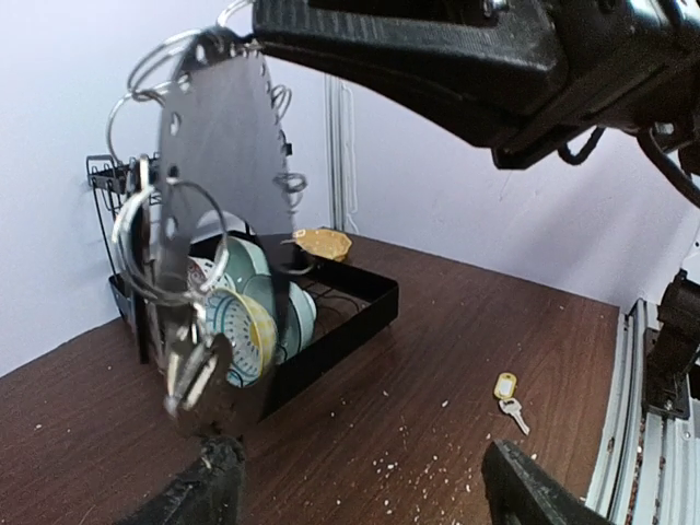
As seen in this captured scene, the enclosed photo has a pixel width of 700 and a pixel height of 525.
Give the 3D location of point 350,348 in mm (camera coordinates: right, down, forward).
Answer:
(-12, 91, 437)

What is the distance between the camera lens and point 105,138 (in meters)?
0.460

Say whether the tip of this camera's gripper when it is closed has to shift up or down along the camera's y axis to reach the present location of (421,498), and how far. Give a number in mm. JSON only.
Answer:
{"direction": "down", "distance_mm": 146}

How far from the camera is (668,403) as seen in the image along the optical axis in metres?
0.322

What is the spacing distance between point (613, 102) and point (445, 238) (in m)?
0.735

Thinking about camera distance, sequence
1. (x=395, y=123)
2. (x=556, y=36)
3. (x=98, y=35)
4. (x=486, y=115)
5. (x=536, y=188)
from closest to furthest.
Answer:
(x=556, y=36), (x=486, y=115), (x=98, y=35), (x=536, y=188), (x=395, y=123)

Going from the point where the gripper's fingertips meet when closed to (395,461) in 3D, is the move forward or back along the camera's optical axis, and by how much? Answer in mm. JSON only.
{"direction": "forward", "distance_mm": 227}

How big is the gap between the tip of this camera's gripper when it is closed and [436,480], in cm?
25.4

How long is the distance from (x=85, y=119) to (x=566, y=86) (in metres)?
0.622

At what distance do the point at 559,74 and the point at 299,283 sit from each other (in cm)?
56.3

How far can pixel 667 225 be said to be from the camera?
47.7 cm

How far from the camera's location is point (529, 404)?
374 mm

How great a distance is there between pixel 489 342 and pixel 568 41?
0.464 m

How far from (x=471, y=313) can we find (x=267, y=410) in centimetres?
34.4

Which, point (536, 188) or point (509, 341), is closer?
point (509, 341)

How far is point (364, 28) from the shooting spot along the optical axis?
7.4cm

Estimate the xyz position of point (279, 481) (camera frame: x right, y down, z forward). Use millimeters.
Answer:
(-75, 193, 297)

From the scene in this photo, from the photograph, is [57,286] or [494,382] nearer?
[494,382]

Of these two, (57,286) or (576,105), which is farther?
(57,286)

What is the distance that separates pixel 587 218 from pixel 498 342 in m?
0.309

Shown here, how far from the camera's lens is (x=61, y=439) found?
0.304m

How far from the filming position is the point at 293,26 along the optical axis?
76mm

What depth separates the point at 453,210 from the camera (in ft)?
2.477

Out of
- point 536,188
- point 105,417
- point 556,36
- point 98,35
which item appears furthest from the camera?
point 536,188

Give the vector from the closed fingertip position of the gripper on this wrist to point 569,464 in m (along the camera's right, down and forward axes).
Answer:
(0.206, 0.138, 0.198)

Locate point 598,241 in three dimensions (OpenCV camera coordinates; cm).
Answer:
(43.4, -5.8, 57.4)

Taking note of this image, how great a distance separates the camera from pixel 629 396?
36.3 cm
